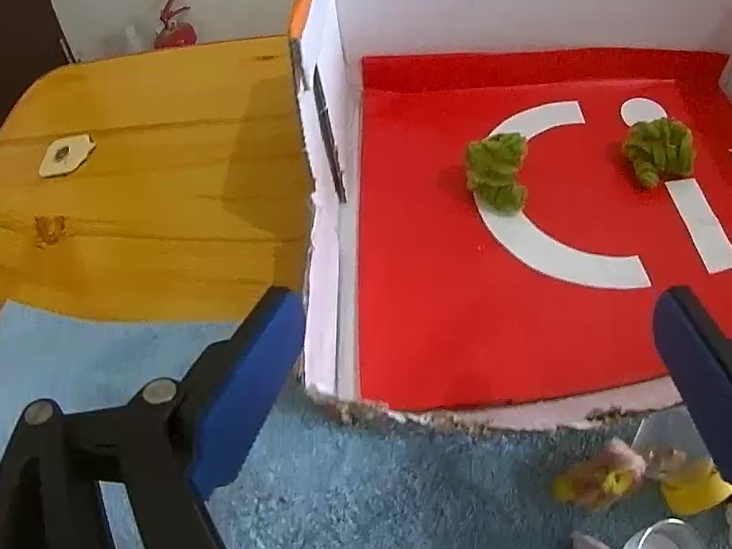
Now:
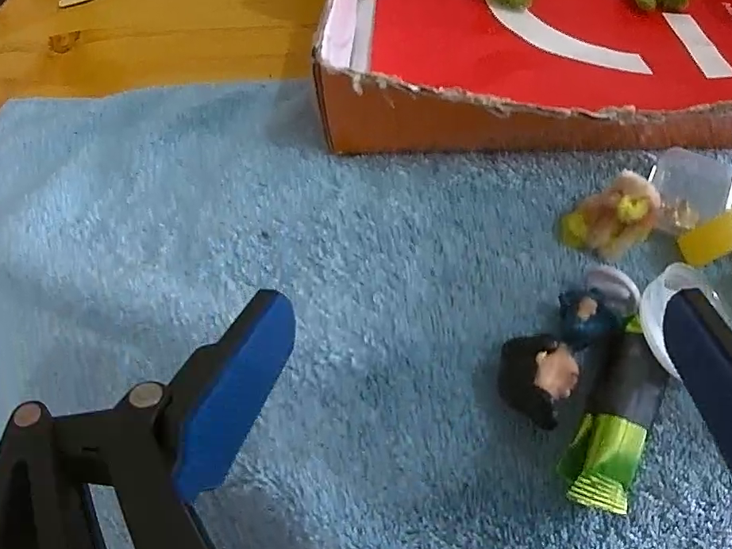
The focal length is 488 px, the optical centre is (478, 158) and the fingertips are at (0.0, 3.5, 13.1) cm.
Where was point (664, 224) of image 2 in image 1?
[651, 472]
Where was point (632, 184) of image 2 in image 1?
[617, 458]
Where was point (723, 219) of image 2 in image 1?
[706, 482]
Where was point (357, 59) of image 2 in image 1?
[344, 304]
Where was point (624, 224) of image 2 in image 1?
[609, 493]
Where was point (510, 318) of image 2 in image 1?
out of view
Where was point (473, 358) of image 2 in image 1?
out of view
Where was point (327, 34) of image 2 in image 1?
[309, 329]
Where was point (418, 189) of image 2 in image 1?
[416, 457]
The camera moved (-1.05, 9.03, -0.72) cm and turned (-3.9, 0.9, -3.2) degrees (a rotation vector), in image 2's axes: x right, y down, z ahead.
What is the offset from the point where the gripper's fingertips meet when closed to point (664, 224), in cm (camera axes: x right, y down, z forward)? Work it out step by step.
Same point in image 1: (651, 472)
Lens distortion: too large to triangulate
Depth ≈ 16.5 cm
Right of the camera ≈ 6.6 cm
Down from the camera ≈ 2.4 cm
From the fingertips = (right, down, depth) - fingertips = (6.6, 2.4, 16.5) - (0.0, 3.5, 13.1) = (6.6, -1.1, 3.4) cm
Between the fingers? no
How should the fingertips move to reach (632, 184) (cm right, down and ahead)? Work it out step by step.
Same point in image 1: (617, 458)
Lens distortion: too large to triangulate
Depth ≈ 16.0 cm
Right of the camera ≈ 5.2 cm
Down from the camera ≈ 0.9 cm
From the fingertips = (right, down, depth) - fingertips = (5.2, 0.9, 16.0) - (0.0, 3.5, 13.1) = (5.2, -2.6, 2.9) cm
Between the fingers? no
